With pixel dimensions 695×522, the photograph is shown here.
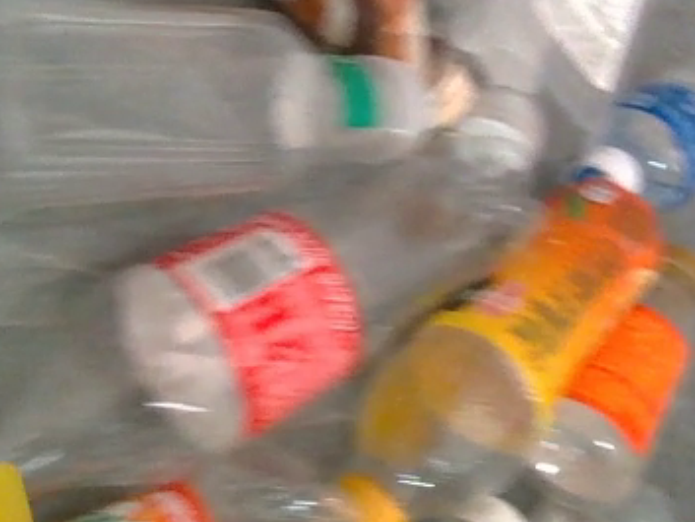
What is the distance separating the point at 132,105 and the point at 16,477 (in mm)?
128

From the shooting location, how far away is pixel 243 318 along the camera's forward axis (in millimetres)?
216

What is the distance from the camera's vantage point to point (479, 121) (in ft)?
1.073

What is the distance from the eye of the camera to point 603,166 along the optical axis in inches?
14.63

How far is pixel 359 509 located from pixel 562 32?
8.76 inches

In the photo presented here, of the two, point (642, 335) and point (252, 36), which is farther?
point (642, 335)

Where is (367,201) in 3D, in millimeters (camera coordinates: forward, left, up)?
(326, -9, 25)

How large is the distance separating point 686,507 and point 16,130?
1.415 feet

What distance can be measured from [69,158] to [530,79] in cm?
21.0

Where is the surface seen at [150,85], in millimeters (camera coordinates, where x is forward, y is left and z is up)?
(212, 54, 48)

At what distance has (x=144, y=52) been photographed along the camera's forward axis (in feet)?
0.694

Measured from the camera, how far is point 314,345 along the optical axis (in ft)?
0.756

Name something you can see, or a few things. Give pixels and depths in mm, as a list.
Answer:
- red-labelled bottle [249, 322]: 217 mm

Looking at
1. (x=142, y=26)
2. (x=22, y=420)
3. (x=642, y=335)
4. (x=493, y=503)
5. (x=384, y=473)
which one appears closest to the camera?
(x=142, y=26)

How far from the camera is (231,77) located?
8.98 inches

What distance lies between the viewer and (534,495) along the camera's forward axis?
0.329m

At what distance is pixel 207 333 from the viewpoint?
21.3 cm

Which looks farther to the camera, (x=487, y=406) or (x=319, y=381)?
(x=487, y=406)
